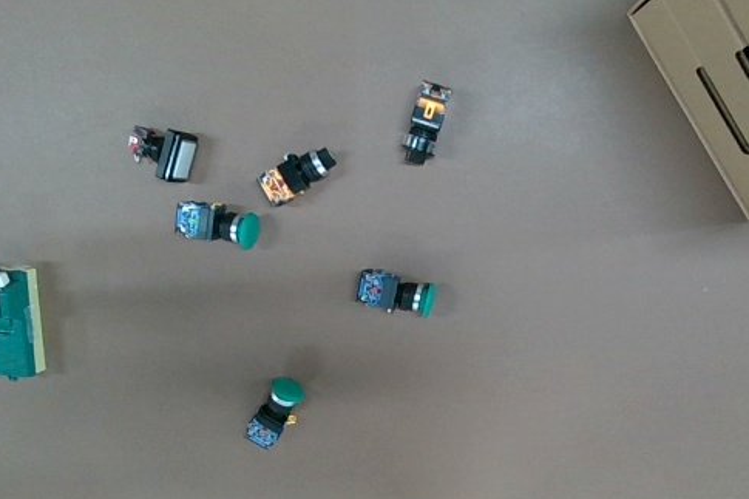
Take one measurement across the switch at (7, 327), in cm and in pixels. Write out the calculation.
Real size ≈ 12.8 cm
Edges: (0, 266), (13, 379)
Size in pixels = √((13 − 0)² + (379 − 266)²) = 114 px
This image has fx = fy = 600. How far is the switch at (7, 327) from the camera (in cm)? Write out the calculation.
Distance = focal length × real size ÷ size in pixels = 600 × 12.8 ÷ 114 = 67.4 cm
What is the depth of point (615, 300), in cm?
64.0
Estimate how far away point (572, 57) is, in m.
0.582
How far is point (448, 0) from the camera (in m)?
0.574
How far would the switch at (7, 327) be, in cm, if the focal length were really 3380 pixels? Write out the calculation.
Distance = focal length × real size ÷ size in pixels = 3380 × 12.8 ÷ 114 = 379.5 cm
